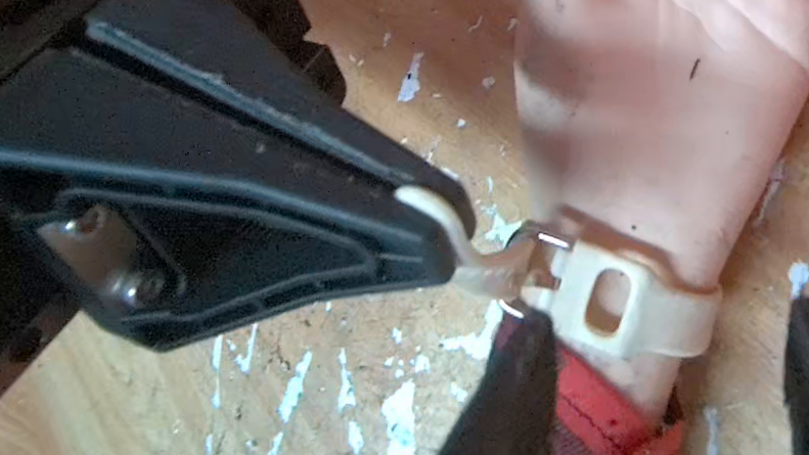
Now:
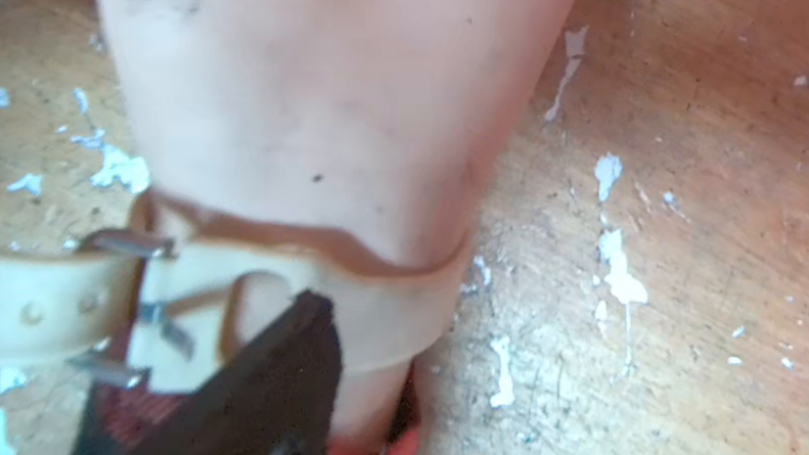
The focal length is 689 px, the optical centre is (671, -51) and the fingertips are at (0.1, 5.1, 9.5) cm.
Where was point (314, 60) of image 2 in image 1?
[634, 150]
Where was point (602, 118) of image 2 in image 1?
[795, 230]
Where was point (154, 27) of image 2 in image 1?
[552, 122]
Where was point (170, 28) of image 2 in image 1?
[560, 123]
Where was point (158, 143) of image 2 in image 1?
[549, 192]
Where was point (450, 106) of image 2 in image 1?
[713, 190]
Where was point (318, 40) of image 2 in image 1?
[636, 137]
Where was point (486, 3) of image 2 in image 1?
[737, 121]
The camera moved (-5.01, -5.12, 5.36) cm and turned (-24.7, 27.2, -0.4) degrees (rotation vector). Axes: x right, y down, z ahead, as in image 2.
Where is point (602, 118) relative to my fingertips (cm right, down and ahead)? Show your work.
Same point in image 1: (795, 230)
Lens distortion: small
Without the rotation = (795, 230) rotated by (24.7, -27.2, 0.4) degrees = (457, -83)
Parallax in y = -83 - 118 = -201 px
Pixels from centre = -83 - (-51) = -32 px
Depth = (focal length × move down - pixels from centre × move ahead) / parallax = (689 × (-5.12) - (-32) × 5.36) / (-201) = (-3527.68 - (-171.52)) / (-201) = -3356.16 / (-201) = 16.7 cm
Right of the camera ≈ -1.7 cm
Down from the camera ≈ 3.8 cm
From the fingertips = (right, down, depth) - fingertips = (-1.7, 3.8, 16.7) - (0.1, 5.1, 9.5) = (-1.8, -1.3, 7.2) cm
If I closed now, would that point be between the fingertips? no
